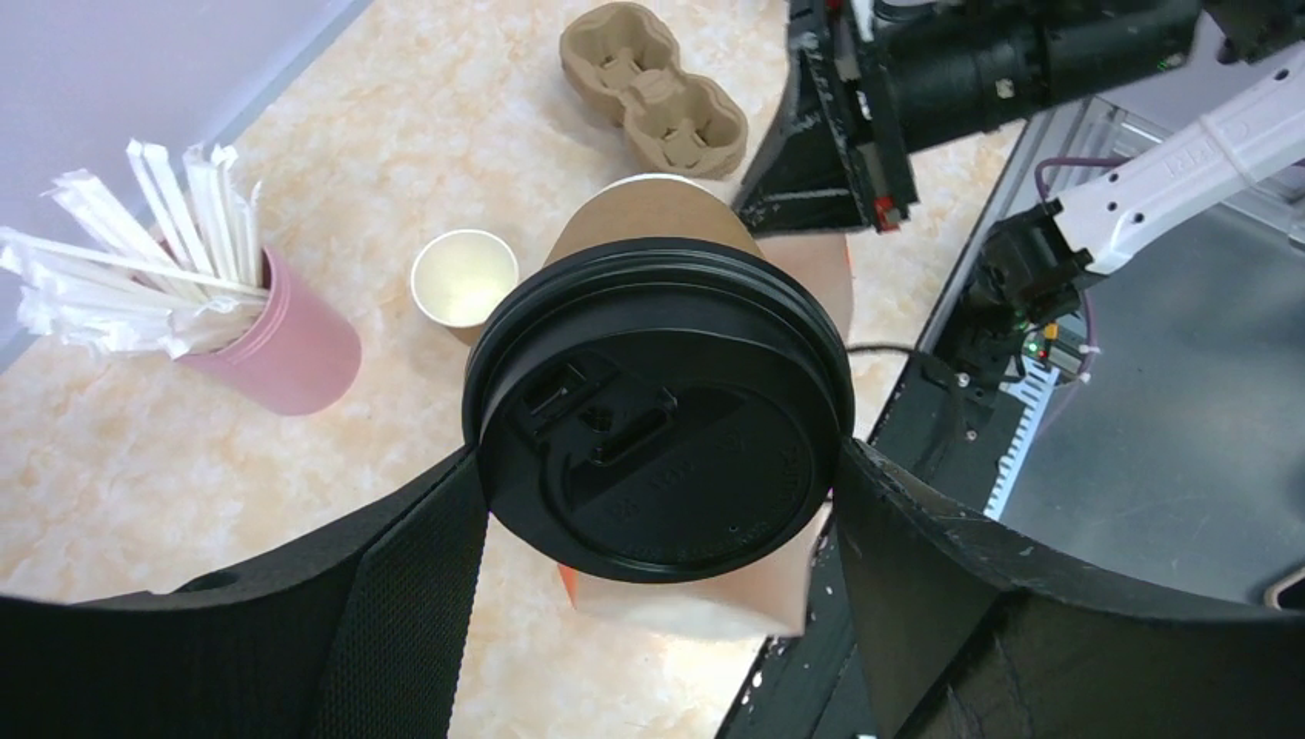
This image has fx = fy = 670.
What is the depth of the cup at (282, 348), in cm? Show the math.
Real size ≈ 9.5 cm
Edge pixels: (245, 395), (321, 300)
Size in the image = √((321 − 245)² + (395 − 300)²) = 122 px
Distance = focal length × real size ÷ size in the image = 670 × 9.5 ÷ 122 = 52.2 cm
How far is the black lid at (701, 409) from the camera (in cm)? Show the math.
Real size ≈ 8.2 cm
Edge pixels: (463, 409), (851, 409)
Size in the image = 851 − 463 = 388 px
Distance = focal length × real size ÷ size in the image = 670 × 8.2 ÷ 388 = 14.2 cm
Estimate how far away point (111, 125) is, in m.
0.604
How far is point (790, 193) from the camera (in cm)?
33.1
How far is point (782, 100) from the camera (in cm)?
29.8
